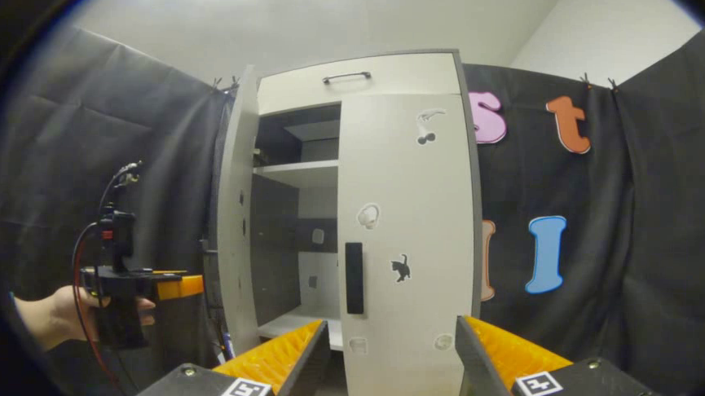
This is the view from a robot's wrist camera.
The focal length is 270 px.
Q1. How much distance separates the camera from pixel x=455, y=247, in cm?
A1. 45.9

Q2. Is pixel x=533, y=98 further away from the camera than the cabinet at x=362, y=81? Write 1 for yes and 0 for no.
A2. 1

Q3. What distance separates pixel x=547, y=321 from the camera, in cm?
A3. 66.5

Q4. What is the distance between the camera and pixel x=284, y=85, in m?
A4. 0.623

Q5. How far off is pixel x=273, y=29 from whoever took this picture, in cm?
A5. 160.5

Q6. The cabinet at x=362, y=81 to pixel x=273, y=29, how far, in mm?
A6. 1720

